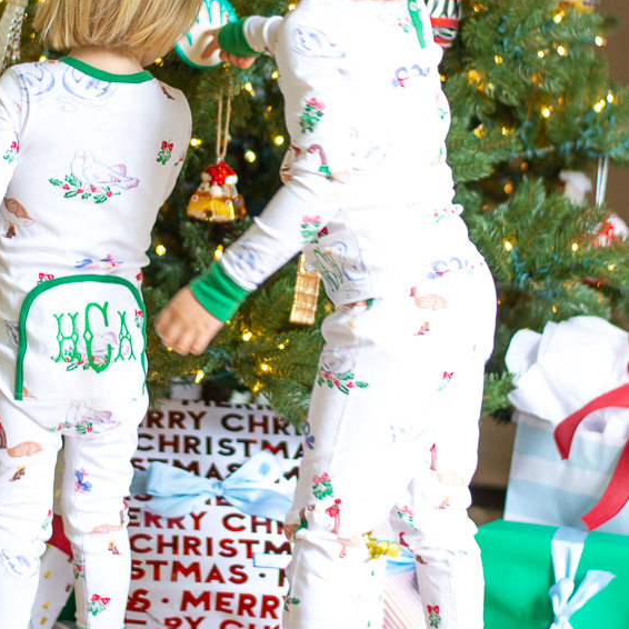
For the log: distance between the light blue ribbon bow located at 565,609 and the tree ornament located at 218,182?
about 58 centimetres

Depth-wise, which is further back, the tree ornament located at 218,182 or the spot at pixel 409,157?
the tree ornament located at 218,182

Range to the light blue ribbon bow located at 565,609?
about 167 centimetres

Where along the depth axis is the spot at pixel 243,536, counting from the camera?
about 172 centimetres

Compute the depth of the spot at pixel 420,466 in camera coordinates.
about 148 centimetres

